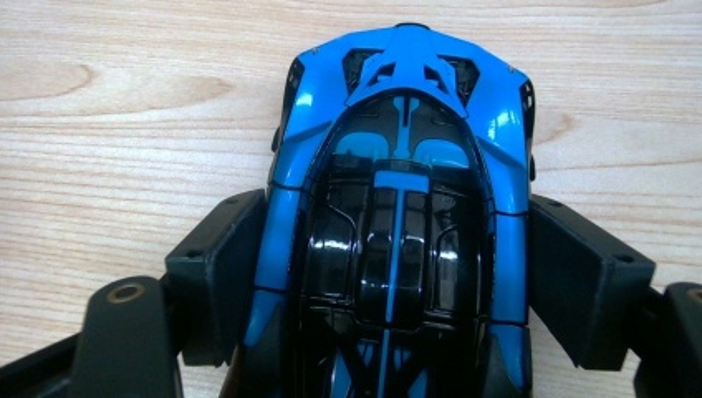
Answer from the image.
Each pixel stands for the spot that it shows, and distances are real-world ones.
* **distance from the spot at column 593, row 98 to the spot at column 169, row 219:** 14.5 centimeters
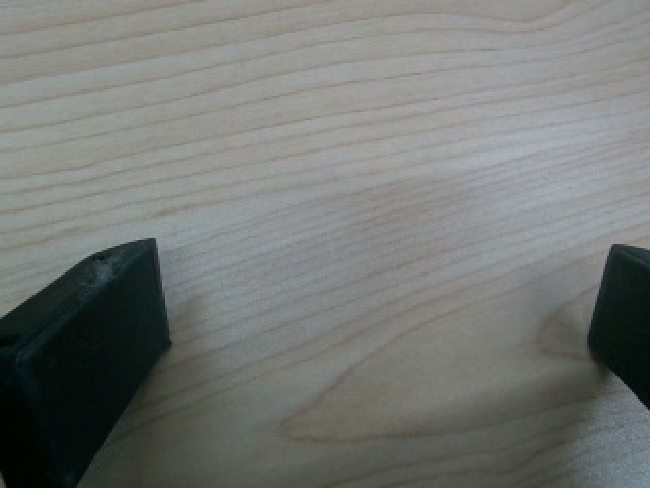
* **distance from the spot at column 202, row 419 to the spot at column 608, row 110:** 13.2 centimeters
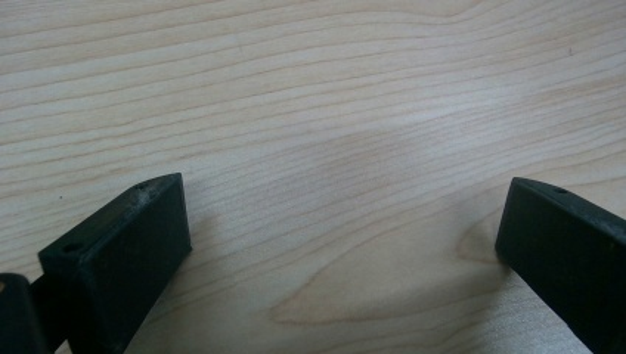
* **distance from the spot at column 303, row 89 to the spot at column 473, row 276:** 8.4 centimeters
